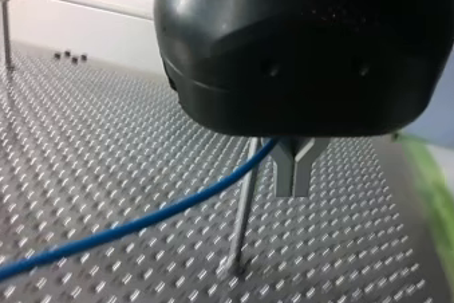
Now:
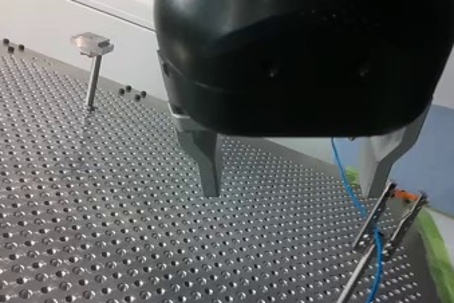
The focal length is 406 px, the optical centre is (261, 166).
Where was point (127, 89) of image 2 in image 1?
[66, 55]
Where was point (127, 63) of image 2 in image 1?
[99, 51]
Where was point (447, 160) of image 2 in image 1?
[449, 94]
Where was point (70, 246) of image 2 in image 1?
out of view
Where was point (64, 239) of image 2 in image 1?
out of view
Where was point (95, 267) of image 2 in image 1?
out of view
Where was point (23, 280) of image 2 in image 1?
out of view
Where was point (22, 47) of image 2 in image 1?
out of view
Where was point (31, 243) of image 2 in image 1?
out of view
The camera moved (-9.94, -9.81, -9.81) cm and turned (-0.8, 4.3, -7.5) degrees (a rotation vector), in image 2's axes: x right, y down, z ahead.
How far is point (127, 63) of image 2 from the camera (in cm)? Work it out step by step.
Same point in image 1: (99, 51)
Lens distortion: small
With the camera's turn undone = (99, 51) rotated by (0.8, -4.3, 7.5) degrees = (79, 18)
Disparity in x = 79 − 127 = -48 px
Pixels from centre = 79 − 261 = -182 px
Depth = (focal length × move right − pixels from centre × move ahead) / disparity = (406 × (-9.94) − (-182) × (-9.81)) / (-48) = (-4035.64 − 1785.42) / (-48) = -5821.06 / (-48) = 121.3 cm
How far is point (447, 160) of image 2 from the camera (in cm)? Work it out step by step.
Same point in image 1: (449, 94)
Lens distortion: small
With the camera's turn undone = (449, 94) rotated by (0.8, -4.3, 7.5) degrees = (421, 113)
Disparity in y = 113 − 160 = -47 px
Pixels from centre = 113 − 166 = -53 px
Depth = (focal length × move down − pixels from centre × move ahead) / disparity = (406 × (-9.81) − (-53) × (-9.81)) / (-47) = (-3982.86 − 519.93) / (-47) = -4502.79 / (-47) = 95.8 cm
